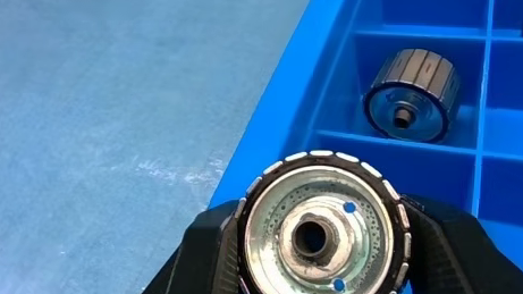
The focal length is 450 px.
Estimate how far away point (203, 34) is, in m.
0.290
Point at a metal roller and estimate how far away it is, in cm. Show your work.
Pixel: (411, 99)
Edge pixels: (370, 89), (456, 99)
Apparent span = √((456 - 370)² + (99 - 89)²) = 87 px
Physical span ≈ 3.3 cm
Depth = focal length · physical span / apparent span = 450 · 3.3 / 87 = 17.1 cm
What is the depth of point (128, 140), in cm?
23.6
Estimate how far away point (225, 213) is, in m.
0.096
